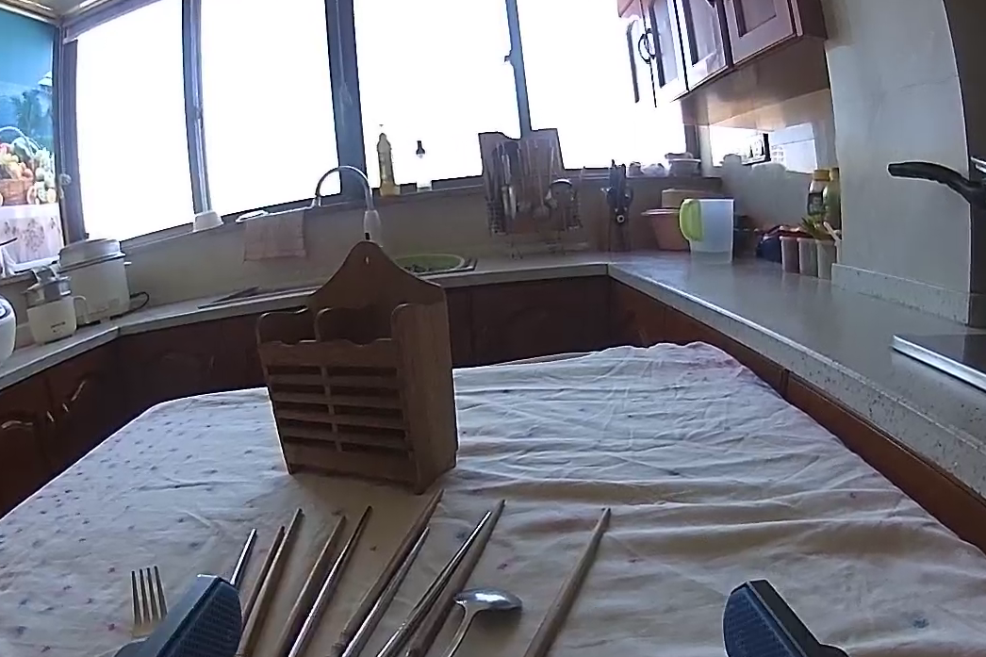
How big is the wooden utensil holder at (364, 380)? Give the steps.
True span ≈ 18.6 cm
Edges: (346, 257), (366, 479)
Apparent span = sqrt((366 - 346)^2 + (479 - 257)^2) = 223 px
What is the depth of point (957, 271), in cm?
56.0
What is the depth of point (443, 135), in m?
1.993
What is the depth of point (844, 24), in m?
0.651
